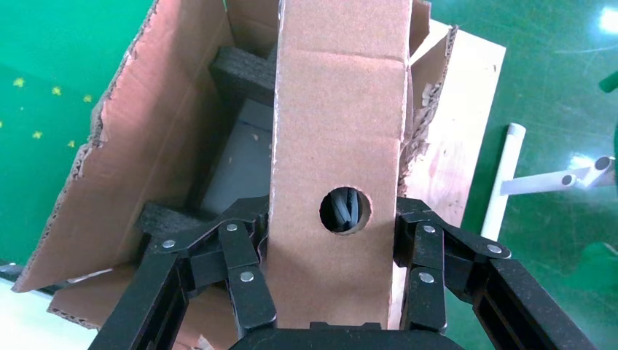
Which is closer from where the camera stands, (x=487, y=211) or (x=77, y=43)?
(x=77, y=43)

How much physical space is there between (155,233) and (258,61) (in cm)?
29.0

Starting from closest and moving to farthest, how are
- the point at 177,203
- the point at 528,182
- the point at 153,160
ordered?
the point at 153,160
the point at 177,203
the point at 528,182

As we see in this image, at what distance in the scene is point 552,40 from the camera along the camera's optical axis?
3.971 ft

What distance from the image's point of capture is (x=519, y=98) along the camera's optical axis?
1.206 meters

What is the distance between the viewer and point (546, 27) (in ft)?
3.985

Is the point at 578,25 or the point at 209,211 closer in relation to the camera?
the point at 209,211

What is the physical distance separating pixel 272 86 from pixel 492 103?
104.7 cm

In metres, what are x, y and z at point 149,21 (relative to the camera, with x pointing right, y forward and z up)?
(-0.163, 0.317, 0.158)

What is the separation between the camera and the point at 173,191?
0.513 meters

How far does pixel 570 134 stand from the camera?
4.006ft

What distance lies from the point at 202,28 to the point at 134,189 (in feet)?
0.754

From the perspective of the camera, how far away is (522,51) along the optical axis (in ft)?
4.001

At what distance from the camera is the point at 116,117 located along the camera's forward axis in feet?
1.052

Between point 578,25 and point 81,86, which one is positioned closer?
point 81,86

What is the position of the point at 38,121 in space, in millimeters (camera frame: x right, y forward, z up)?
(-426, 491, 89)

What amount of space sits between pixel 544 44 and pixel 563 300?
0.999 m

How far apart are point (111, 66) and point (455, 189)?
1.060m

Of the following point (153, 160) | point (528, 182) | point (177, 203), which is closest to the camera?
point (153, 160)

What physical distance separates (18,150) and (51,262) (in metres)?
0.293

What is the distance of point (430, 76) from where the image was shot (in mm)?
414

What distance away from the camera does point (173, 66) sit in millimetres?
388

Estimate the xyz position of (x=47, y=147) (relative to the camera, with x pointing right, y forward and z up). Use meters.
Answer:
(-0.409, 0.489, 0.048)
